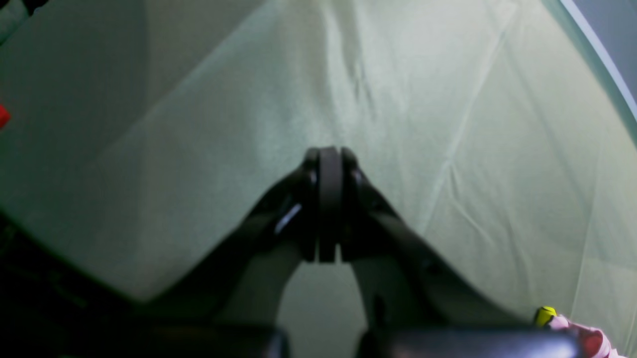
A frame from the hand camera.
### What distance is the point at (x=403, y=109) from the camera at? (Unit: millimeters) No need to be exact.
Depth: 283 mm.

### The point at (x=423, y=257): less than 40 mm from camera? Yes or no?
No.

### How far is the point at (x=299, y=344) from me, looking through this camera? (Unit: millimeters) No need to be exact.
It's roughly 196 mm from the lens.

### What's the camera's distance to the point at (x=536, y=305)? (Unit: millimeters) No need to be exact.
That's 305 mm.

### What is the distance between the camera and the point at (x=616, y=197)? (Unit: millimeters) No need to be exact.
That's 415 mm.

